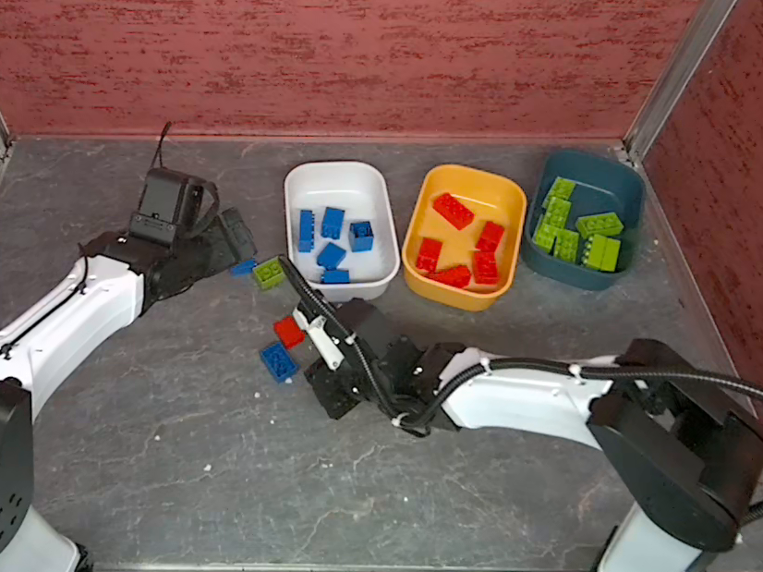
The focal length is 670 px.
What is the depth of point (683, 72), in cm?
111.8
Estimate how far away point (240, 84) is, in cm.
116.9
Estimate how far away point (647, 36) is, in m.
1.102
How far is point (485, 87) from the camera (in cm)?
118.1
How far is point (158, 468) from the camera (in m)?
0.866
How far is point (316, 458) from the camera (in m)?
0.871
